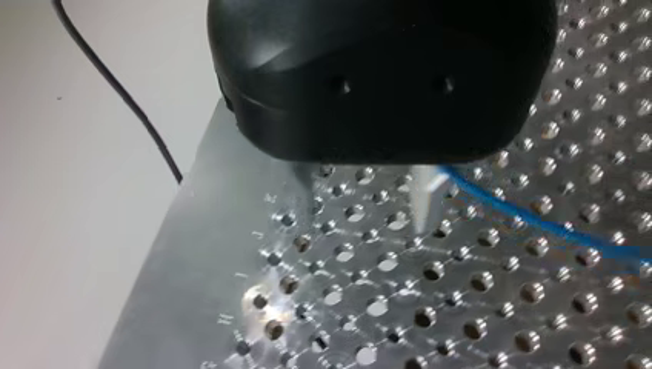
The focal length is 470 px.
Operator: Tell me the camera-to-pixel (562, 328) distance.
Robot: 18.9 centimetres.
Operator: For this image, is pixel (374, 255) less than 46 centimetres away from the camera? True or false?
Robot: True.
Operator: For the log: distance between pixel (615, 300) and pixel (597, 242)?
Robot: 2.5 centimetres.
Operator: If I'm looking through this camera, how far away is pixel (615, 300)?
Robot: 19.0 centimetres.
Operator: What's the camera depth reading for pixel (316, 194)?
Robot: 23.0 centimetres.
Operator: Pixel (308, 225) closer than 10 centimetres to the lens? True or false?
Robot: False.
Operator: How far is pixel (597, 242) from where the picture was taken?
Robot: 20.1 centimetres.
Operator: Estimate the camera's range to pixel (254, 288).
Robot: 21.3 centimetres.
